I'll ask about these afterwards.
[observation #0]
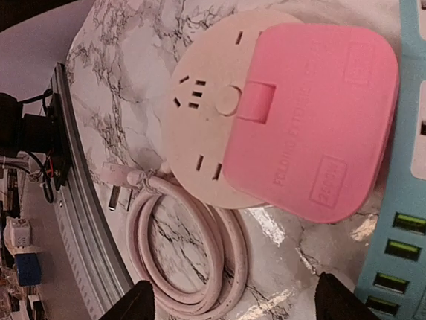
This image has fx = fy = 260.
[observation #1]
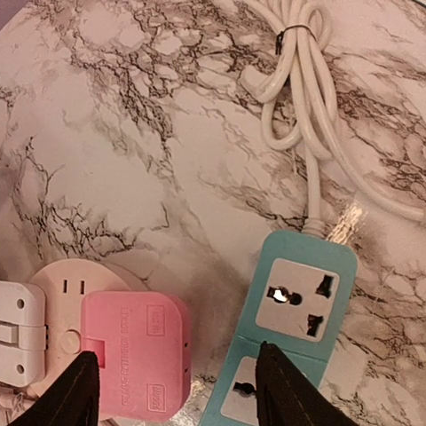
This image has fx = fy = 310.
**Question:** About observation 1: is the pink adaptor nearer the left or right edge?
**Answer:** left

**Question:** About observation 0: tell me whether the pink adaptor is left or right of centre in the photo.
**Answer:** right

